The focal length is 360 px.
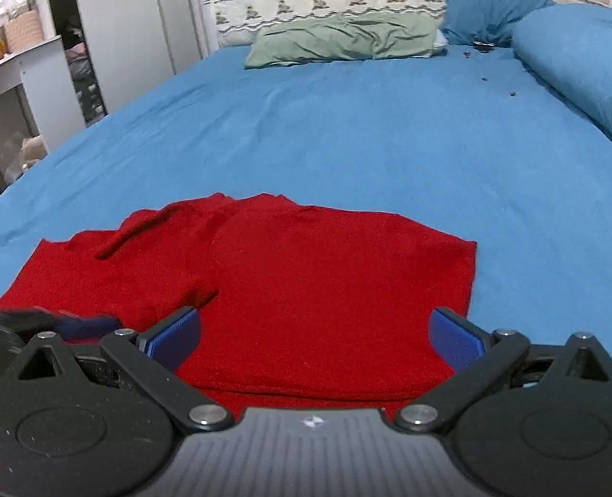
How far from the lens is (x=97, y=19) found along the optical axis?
37.35 inches

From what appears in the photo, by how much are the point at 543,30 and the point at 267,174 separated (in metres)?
0.789

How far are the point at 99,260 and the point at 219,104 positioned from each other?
52.9 cm

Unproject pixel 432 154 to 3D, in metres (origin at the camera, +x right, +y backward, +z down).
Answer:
(0.158, -0.419, -0.116)

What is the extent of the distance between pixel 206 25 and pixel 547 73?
61.85 inches

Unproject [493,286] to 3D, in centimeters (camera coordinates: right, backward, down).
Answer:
(13.9, -24.2, 2.9)

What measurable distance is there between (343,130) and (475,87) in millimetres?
355

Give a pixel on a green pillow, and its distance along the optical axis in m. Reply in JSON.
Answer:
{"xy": [341, 42], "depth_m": 0.953}

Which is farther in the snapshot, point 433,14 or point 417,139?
point 433,14

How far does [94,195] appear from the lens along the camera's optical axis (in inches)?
18.81

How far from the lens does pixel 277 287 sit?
0.276 meters

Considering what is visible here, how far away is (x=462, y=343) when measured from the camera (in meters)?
0.101

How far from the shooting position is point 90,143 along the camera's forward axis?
69.1 cm

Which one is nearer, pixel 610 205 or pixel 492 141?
pixel 610 205

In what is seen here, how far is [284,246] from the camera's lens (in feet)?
1.025

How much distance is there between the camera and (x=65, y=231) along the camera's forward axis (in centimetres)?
40.3

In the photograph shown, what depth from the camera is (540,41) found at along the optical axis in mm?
622

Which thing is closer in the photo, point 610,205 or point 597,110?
point 610,205
